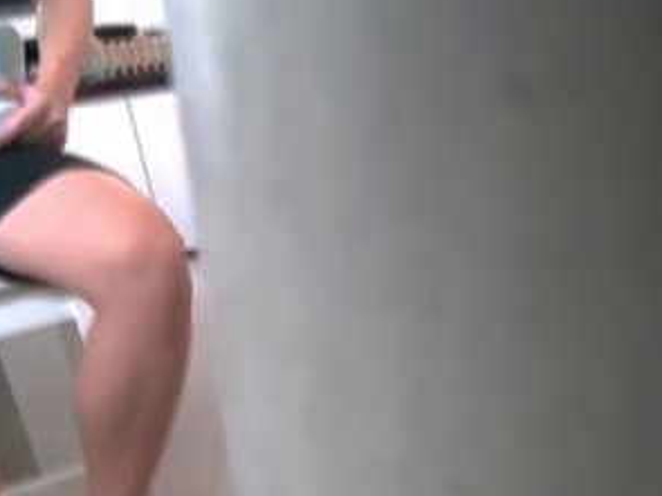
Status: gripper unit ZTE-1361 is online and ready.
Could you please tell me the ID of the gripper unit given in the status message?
ZTE-1361
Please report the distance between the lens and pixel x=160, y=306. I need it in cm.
99.2 cm.
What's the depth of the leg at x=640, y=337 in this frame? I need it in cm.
4.5 cm.
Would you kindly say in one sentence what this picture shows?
A blurry view of someone in dark shorts sitting at the left, with a large plain grey surface filling most of the rest of the picture.
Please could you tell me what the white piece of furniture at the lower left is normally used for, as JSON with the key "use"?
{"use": "sitting on"}
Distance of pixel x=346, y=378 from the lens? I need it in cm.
5.2 cm.
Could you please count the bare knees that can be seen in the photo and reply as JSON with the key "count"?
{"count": 1}
